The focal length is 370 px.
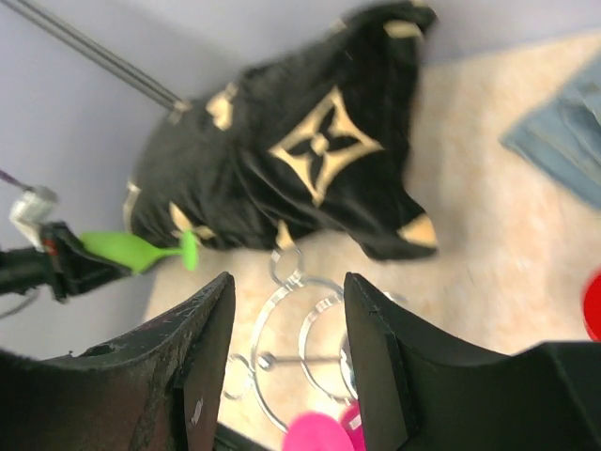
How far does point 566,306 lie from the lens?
44.4 centimetres

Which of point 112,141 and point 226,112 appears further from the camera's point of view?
point 112,141

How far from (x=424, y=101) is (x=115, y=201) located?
72.9 centimetres

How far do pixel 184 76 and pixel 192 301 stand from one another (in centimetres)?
91.9

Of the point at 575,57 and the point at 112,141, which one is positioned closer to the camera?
the point at 575,57

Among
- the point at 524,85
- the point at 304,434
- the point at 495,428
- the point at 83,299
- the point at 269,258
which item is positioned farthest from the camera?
the point at 83,299

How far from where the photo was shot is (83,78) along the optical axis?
81.6cm

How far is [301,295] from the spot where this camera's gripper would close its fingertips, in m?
0.527

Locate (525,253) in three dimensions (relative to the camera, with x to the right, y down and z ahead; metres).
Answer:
(0.300, 0.033, 0.486)

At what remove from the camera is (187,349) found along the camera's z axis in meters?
0.080

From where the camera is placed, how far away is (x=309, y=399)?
598 millimetres

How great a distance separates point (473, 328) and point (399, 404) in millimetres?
484

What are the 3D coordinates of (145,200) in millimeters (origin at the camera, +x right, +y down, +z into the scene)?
(-304, -55, 719)

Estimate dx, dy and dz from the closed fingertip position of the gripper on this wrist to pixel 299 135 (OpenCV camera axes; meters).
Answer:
(0.002, -0.148, 0.358)

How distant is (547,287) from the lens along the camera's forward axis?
0.461 m

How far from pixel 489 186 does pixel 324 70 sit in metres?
0.293

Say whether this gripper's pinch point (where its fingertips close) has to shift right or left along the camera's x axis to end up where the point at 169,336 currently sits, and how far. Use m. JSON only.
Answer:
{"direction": "left", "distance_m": 0.025}

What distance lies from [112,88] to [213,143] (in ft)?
1.474

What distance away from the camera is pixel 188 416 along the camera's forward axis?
0.080 metres

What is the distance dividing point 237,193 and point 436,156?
32.9cm

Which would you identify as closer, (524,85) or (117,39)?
(524,85)

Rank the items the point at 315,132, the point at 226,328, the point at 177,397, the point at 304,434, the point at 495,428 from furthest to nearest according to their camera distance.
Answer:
the point at 315,132
the point at 304,434
the point at 226,328
the point at 177,397
the point at 495,428

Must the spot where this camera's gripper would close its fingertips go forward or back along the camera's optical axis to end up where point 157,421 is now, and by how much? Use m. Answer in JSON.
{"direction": "back", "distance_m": 0.086}

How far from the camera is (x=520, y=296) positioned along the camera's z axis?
474mm

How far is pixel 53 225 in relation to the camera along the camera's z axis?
487 millimetres

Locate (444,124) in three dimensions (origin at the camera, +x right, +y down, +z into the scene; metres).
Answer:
(0.239, -0.173, 0.607)

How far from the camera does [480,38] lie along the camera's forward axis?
0.583 metres
